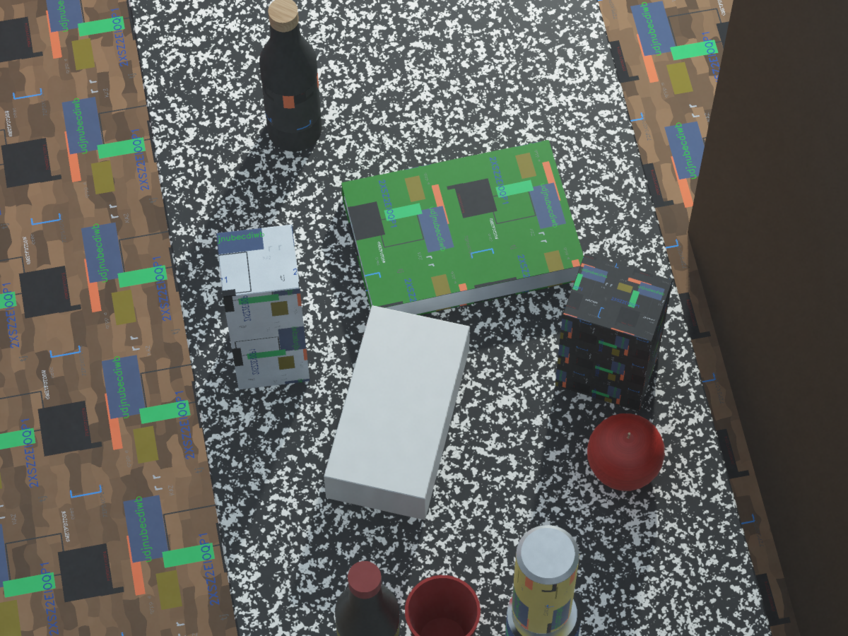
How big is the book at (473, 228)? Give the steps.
Physical size ~ 23.1 cm
Edges: (356, 254), (569, 208)
Apparent size = sqrt((569 - 356)**2 + (254 - 208)**2) = 218 px
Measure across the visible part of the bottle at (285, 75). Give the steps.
Physical size ~ 6.0 cm
Edges: (260, 78), (317, 73)
Apparent size = sqrt((317 - 260)**2 + (78 - 73)**2) = 57 px
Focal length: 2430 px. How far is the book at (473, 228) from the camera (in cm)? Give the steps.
Depth = focal length * physical size / apparent size = 2430 * 23.1 / 218 = 257.5 cm
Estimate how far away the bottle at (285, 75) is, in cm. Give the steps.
Depth = focal length * physical size / apparent size = 2430 * 6.0 / 57 = 255.8 cm
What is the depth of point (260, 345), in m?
2.430
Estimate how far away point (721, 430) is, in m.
3.448
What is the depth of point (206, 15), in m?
2.721
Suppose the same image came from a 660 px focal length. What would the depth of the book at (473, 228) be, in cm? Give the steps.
Depth = focal length * physical size / apparent size = 660 * 23.1 / 218 = 69.9 cm
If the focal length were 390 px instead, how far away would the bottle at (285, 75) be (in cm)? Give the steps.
Depth = focal length * physical size / apparent size = 390 * 6.0 / 57 = 41.1 cm
